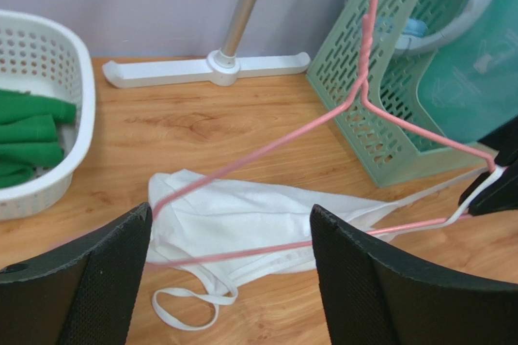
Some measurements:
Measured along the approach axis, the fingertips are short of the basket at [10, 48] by 26 centimetres.
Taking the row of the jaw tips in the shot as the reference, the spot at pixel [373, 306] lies below it.
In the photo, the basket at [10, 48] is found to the left of the gripper.
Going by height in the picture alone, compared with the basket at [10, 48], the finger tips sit lower.
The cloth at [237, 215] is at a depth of 34 centimetres.
